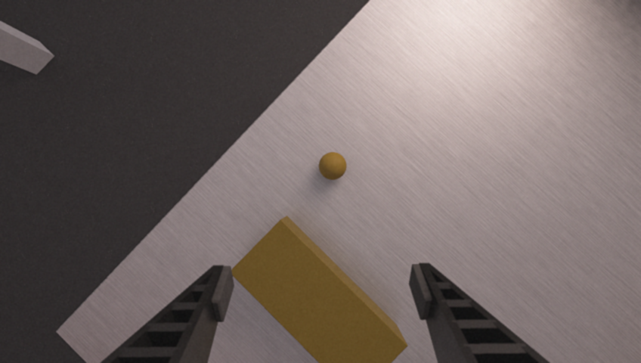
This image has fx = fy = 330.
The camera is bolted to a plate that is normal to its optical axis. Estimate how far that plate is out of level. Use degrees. 2
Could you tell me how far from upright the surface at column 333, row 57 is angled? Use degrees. 90
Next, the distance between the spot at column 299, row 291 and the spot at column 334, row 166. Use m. 0.181
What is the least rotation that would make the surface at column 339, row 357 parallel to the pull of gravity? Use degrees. 90
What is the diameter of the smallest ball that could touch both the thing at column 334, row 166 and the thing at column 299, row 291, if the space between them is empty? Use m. 0.084
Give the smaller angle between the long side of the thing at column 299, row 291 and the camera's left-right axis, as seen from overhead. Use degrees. 44
